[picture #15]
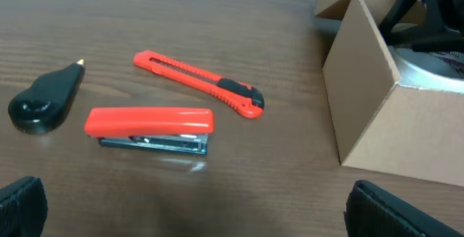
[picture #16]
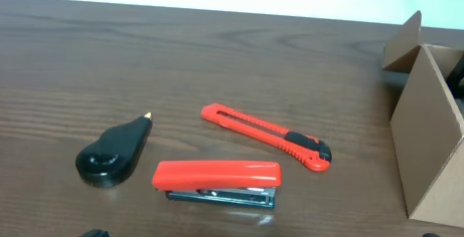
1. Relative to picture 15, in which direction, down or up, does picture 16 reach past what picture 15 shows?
Up.
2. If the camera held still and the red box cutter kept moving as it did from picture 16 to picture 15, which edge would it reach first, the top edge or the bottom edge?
The top edge.
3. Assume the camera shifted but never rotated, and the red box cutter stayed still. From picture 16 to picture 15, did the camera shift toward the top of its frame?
No.
